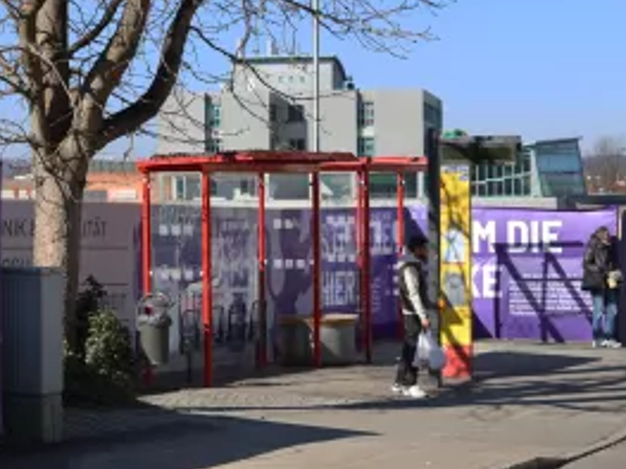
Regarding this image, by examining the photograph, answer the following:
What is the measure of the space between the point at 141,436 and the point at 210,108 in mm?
9141

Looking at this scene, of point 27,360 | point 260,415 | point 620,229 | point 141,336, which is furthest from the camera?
point 620,229

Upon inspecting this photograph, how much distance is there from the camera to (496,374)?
19.0 meters

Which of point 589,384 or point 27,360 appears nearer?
point 27,360

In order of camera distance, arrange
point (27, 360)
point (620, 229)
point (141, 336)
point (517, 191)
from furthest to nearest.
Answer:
point (517, 191) → point (620, 229) → point (141, 336) → point (27, 360)

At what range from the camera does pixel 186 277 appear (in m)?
18.5

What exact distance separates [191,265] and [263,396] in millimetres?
3002

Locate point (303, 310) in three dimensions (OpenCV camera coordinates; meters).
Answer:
(-0.13, 1.06, 21.44)

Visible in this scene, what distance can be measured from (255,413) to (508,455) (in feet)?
10.4

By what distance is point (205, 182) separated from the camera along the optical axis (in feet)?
56.4

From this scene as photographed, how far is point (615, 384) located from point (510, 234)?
19.7 feet

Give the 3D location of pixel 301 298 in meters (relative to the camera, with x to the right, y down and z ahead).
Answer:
(-0.17, 0.89, 21.36)

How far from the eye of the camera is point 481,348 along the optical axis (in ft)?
74.3

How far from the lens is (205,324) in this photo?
17.5 metres

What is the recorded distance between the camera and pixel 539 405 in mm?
16001

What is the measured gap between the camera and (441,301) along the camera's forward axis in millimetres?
18140

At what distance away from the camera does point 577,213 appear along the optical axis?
77.3ft

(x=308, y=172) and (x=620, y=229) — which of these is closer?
(x=308, y=172)

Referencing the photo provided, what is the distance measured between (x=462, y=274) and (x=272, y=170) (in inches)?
99.9

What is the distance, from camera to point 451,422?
14413 millimetres

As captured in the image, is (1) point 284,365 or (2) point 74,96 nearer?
(2) point 74,96

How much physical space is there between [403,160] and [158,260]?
11.4 ft

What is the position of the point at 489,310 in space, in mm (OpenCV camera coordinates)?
(2783, 1205, 24420)
